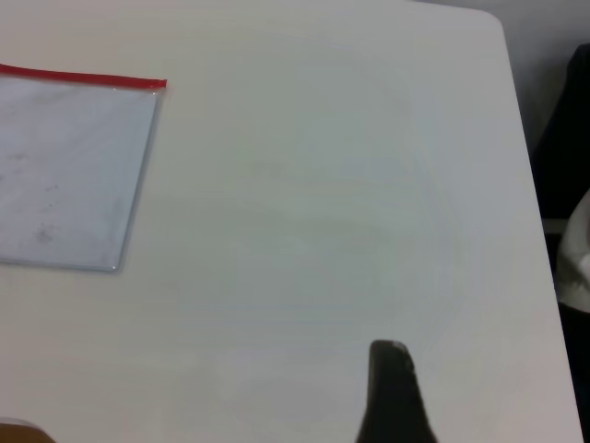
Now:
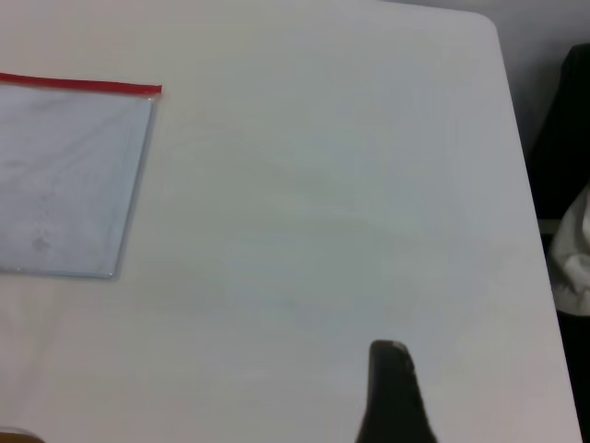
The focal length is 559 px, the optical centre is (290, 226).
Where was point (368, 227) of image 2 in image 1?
[370, 224]
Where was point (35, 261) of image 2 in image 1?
[38, 254]
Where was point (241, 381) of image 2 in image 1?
[242, 376]
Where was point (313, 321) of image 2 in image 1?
[315, 317]
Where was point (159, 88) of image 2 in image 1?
[163, 82]
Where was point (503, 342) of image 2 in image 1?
[505, 341]
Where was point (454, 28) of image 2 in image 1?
[460, 25]
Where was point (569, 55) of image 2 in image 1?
[574, 54]
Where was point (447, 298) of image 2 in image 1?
[449, 296]
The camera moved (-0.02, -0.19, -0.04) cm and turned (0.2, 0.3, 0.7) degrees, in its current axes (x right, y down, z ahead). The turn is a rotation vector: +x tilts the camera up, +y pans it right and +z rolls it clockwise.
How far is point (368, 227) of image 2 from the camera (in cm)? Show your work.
In image 1: (370, 224)
Lens distortion: small
Without the rotation = (370, 224) rotated by (-0.2, -0.3, -0.7) degrees = (367, 225)
Parallax in y = 225 - 227 = -2 px, too small to triangulate
Depth: about 54.8 cm
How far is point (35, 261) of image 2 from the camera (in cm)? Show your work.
In image 1: (38, 254)
Lens distortion: small
Without the rotation = (38, 254) rotated by (-0.2, -0.3, -0.7) degrees = (35, 259)
Parallax in y = 259 - 261 = -2 px, too small to triangulate
Depth: about 49.7 cm
